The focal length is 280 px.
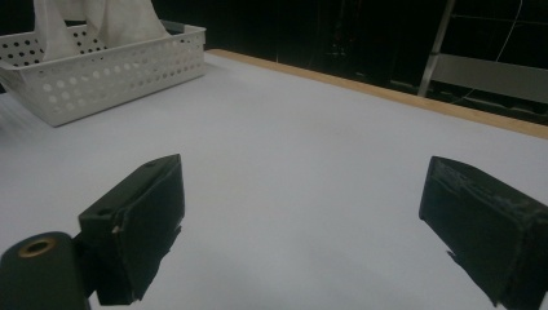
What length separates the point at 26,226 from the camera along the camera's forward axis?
9.43 inches

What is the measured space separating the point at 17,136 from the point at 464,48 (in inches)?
75.29

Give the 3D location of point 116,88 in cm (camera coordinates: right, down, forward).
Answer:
(-23.3, -9.8, 41.6)

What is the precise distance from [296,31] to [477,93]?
48.67 inches

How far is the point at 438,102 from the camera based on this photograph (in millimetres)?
491

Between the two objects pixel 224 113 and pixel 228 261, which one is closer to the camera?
pixel 228 261

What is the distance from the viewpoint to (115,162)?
0.315m

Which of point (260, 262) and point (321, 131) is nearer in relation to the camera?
point (260, 262)

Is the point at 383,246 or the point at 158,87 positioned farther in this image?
the point at 158,87

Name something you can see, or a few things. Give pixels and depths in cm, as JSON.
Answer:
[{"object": "cloth", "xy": [122, 20], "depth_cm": 44.3}, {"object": "basket", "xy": [110, 72], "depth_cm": 39.9}]

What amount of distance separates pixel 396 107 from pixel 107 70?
1.395 ft

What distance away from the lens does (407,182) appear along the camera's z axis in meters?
0.283

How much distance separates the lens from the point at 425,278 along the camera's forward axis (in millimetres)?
198

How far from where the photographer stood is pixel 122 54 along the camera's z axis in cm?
40.2

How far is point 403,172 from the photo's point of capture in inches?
11.66

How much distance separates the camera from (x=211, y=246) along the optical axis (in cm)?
22.3

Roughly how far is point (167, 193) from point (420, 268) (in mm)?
200

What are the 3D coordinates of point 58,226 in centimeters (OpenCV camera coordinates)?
(-18.4, 6.2, 23.9)
